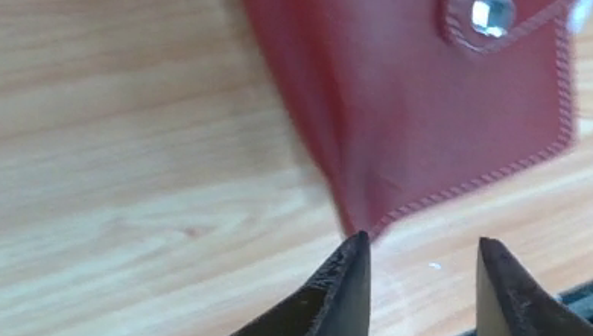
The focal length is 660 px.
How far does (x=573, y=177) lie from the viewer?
0.206m

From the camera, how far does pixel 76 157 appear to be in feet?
0.521

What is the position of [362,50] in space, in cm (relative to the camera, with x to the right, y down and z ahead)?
(1.4, -2.5, 14.0)

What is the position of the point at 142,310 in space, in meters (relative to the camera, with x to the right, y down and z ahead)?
(-0.040, 0.038, 0.186)

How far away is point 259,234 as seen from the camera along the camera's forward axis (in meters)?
0.183

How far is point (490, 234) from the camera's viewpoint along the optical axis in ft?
0.682

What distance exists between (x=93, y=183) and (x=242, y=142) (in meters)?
0.035

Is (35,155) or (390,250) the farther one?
(390,250)

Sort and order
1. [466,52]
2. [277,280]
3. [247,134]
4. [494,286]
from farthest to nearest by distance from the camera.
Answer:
[277,280], [247,134], [466,52], [494,286]

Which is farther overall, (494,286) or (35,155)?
(35,155)

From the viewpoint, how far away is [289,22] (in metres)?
0.135

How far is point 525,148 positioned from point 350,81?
0.181 feet

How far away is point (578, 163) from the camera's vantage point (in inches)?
7.99

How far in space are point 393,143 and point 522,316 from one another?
0.225 ft

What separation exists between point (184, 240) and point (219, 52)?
52mm

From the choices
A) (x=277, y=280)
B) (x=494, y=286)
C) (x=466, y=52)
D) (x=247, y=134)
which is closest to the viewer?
(x=494, y=286)

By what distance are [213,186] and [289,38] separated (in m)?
0.050

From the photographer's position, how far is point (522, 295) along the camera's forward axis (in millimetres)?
101

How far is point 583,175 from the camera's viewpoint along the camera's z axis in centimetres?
20.7

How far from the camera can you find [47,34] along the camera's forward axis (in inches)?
5.65

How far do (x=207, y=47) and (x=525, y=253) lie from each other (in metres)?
0.130

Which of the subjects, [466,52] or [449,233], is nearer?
[466,52]

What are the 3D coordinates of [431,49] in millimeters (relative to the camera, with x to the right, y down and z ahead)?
(30, -26, 142)
